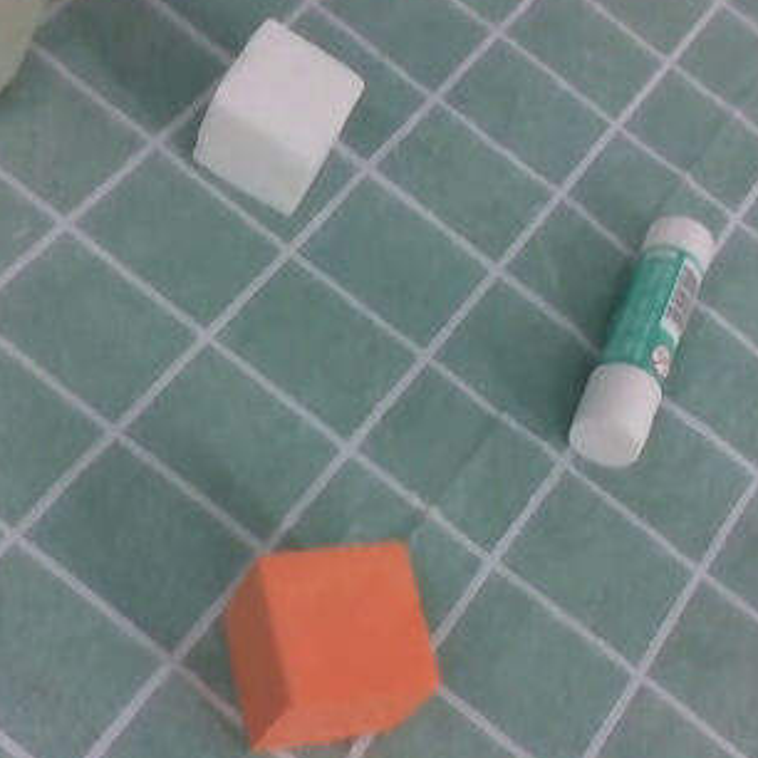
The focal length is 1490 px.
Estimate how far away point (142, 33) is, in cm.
44.3
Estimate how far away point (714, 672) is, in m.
0.41
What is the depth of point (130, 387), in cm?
38.9
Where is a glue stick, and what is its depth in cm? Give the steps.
Location: (620, 402)
Opposite edges: (611, 329), (674, 352)
Apparent span = sqrt((674 - 611)^2 + (352 - 329)^2) = 67 px
True span: about 1.9 cm
Depth = focal length * true span / apparent span = 1490 * 1.9 / 67 = 42.3 cm
